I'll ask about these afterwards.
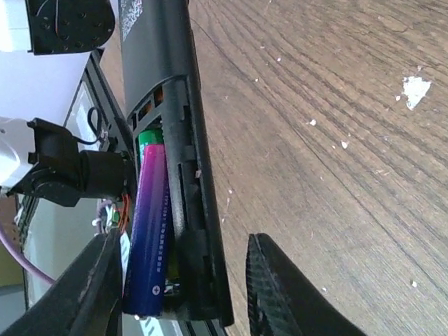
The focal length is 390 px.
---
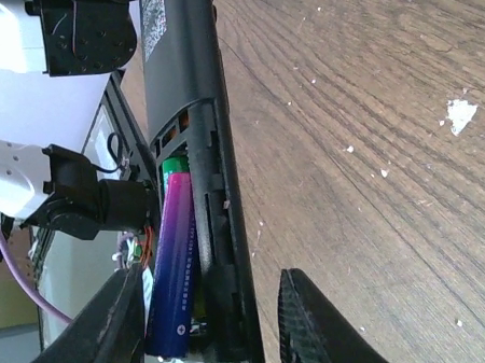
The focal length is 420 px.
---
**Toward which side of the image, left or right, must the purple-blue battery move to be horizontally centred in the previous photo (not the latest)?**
right

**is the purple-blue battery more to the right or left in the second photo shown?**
left

